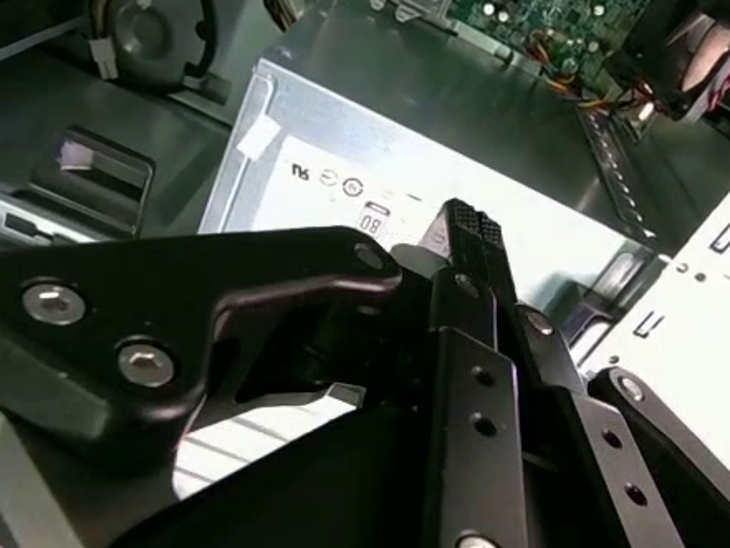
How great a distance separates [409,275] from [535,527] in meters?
0.054

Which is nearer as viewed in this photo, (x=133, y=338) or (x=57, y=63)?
(x=133, y=338)

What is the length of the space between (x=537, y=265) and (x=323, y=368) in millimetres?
128

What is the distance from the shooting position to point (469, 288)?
0.395 feet

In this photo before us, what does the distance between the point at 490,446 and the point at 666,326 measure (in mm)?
153

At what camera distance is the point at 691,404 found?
0.441 metres

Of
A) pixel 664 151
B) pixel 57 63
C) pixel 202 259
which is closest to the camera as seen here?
pixel 202 259

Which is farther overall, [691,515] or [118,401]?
[691,515]

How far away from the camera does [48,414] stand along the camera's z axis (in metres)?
0.071

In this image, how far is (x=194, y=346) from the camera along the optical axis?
7.9 centimetres

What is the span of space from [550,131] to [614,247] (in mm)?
73

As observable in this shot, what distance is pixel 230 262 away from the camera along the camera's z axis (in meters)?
0.097

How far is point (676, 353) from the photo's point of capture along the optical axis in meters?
0.420

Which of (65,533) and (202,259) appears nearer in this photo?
(65,533)

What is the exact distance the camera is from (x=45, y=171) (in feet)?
0.744

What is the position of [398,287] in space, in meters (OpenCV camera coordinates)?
(0.006, 0.002, 0.113)

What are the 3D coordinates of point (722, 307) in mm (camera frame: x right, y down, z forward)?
(227, 21, 397)

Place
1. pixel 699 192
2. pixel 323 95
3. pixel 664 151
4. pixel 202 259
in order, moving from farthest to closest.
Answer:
pixel 664 151
pixel 699 192
pixel 323 95
pixel 202 259

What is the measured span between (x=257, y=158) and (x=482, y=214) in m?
0.084

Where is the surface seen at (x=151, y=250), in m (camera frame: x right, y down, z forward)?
(-0.029, -0.003, 0.092)

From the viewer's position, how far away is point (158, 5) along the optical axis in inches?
13.36

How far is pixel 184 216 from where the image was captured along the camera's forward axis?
0.938 ft

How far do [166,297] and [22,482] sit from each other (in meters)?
0.026
